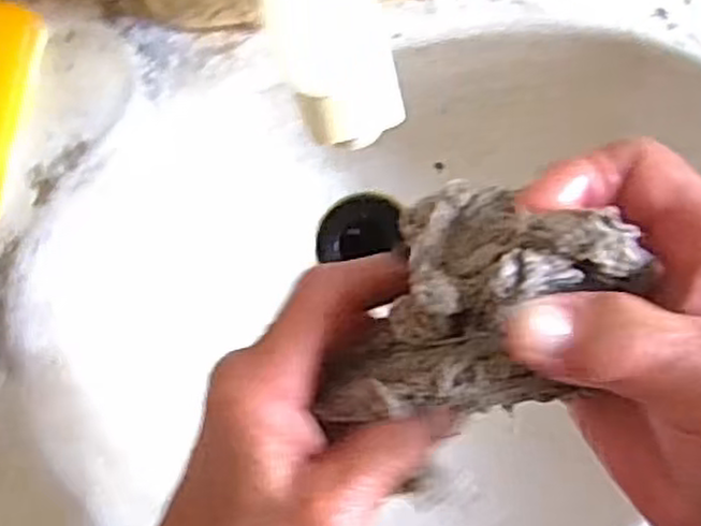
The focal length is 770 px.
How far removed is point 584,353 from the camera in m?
0.22

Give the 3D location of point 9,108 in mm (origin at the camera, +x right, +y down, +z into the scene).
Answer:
(-161, -71, 364)

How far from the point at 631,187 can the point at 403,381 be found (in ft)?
0.32

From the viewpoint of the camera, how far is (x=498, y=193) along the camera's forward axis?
0.26 metres

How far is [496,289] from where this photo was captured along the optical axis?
24.3 centimetres

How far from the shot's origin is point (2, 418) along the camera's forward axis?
0.37 meters

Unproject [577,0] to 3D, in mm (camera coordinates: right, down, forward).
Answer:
(104, -119, 383)

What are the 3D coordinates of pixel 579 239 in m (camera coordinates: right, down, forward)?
(0.068, -0.006, 0.239)

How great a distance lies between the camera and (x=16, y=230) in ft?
1.22

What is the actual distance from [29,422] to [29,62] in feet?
0.57

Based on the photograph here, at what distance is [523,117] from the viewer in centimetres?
45.0

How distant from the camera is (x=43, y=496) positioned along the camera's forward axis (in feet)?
1.22

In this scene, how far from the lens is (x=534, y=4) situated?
1.254 ft

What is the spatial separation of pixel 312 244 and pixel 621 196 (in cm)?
25.3

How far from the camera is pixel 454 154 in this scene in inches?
18.73
